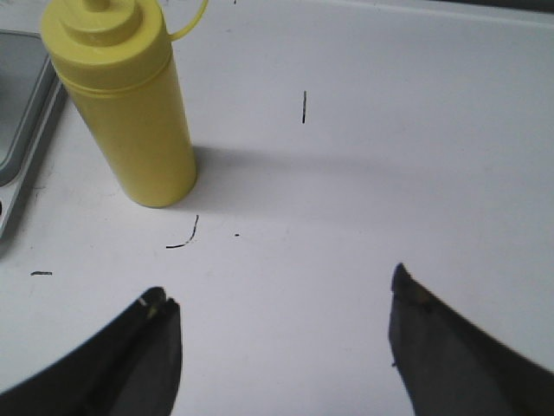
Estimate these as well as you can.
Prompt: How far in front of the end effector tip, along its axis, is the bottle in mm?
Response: 125 millimeters

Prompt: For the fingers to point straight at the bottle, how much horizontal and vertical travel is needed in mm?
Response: 85 millimeters left / 66 millimeters up

